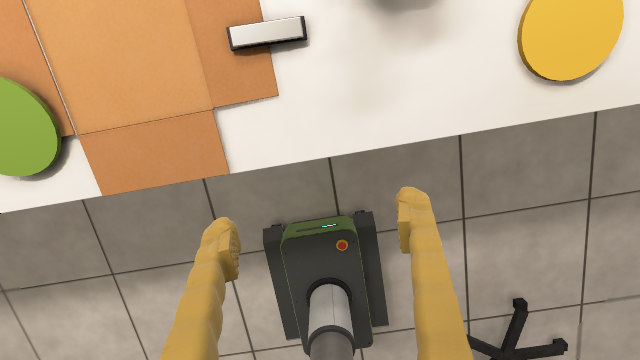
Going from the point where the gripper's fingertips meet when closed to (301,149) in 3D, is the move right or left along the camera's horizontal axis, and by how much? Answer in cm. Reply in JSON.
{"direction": "left", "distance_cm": 3.0}

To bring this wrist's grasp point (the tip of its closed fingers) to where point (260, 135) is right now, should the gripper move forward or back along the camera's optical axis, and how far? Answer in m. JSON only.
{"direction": "forward", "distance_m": 0.298}

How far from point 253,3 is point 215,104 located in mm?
163

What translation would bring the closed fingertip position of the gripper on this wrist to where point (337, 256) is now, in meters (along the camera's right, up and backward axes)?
(0.074, -0.290, -0.964)

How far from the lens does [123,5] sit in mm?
417

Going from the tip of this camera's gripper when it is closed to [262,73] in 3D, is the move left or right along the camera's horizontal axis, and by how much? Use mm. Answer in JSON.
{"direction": "left", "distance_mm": 90}

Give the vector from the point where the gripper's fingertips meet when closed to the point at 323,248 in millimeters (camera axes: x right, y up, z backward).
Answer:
(16, -255, -956)

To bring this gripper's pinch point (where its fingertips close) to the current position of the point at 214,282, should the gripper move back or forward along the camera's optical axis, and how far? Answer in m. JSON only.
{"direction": "back", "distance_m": 0.060}

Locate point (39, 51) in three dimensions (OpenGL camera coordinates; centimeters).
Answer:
(-43.8, 20.1, -43.0)

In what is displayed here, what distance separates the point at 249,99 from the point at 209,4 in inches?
5.78

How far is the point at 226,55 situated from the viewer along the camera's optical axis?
1.421 ft

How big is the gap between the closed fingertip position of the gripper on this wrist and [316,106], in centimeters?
32.2

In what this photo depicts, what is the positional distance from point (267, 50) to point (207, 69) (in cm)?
10.0

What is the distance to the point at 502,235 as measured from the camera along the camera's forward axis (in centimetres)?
137.1

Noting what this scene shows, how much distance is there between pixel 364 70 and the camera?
0.444 meters

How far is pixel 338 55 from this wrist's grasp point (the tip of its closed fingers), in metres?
0.349

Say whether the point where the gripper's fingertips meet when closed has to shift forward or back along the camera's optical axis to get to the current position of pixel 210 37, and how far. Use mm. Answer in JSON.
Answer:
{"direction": "forward", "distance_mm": 254}

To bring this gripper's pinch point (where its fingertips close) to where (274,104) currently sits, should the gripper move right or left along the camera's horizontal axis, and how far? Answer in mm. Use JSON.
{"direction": "left", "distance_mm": 73}

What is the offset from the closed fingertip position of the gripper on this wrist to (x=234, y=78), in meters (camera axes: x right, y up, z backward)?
(-0.135, 0.188, -0.270)

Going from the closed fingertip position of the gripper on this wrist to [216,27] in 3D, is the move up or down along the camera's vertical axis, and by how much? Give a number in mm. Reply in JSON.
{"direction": "up", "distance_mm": 259}
